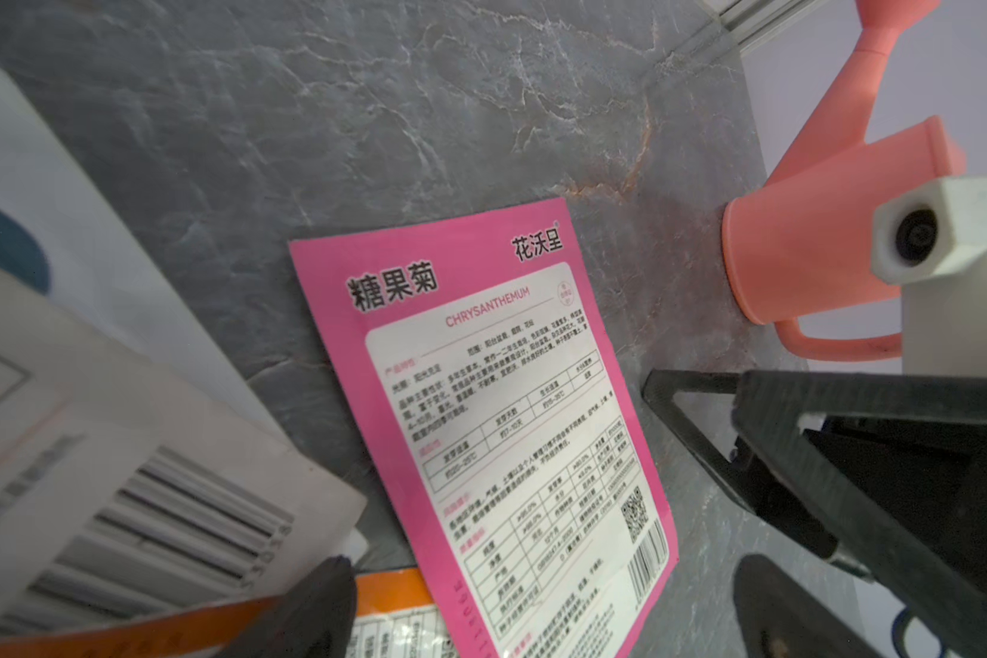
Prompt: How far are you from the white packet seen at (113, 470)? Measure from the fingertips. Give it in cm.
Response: 8.7 centimeters.

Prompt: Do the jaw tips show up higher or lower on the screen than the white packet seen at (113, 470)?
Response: Lower.

